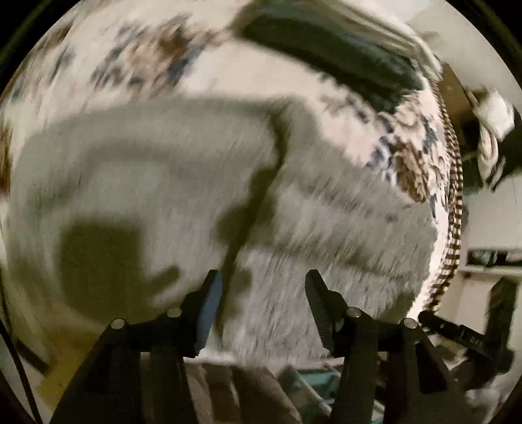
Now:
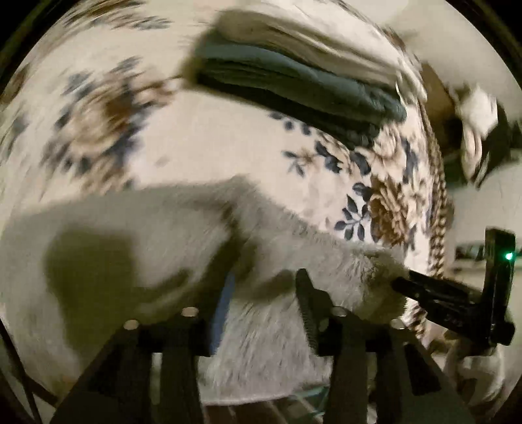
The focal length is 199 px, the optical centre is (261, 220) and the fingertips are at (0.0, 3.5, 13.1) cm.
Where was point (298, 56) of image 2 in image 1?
[330, 21]
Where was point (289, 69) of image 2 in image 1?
[323, 30]
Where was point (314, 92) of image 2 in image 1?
[344, 53]
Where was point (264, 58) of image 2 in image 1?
[303, 19]
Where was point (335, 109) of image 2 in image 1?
[362, 72]
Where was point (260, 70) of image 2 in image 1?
[299, 29]
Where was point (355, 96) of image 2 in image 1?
[377, 58]
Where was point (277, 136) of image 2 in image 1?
[312, 84]
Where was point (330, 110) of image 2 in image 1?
[357, 73]
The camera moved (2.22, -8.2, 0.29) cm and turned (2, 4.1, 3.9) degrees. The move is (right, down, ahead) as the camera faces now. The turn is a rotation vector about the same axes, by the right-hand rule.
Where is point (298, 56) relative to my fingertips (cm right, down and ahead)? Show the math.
Same point in image 1: (330, 21)
Lens distortion: too large to triangulate
Depth by eye ≈ 16.3 cm
Right of the camera ≈ 4.0 cm
Down from the camera ≈ -18.1 cm
From the fingertips = (right, down, depth) − fingertips = (4.0, -18.1, 16.3) − (0.0, 3.5, 13.1) = (4.0, -21.6, 3.2) cm
Would the fingertips close on that exact spot? no
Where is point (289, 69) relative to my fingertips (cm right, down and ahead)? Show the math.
Same point in image 1: (323, 30)
Lens distortion: too large to triangulate
Depth by eye ≈ 17.5 cm
Right of the camera ≈ 3.1 cm
Down from the camera ≈ -16.8 cm
From the fingertips = (right, down, depth) − fingertips = (3.1, -16.8, 17.5) − (0.0, 3.5, 13.1) = (3.1, -20.3, 4.4) cm
Would the fingertips close on that exact spot? no
